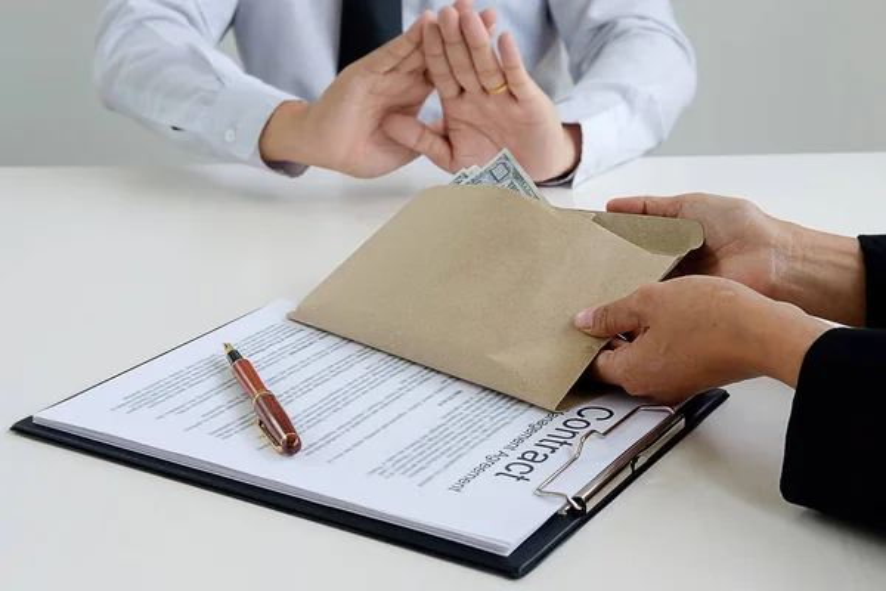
the pen est. width	13 millimeters
viewer distance to the pen	991 millimeters
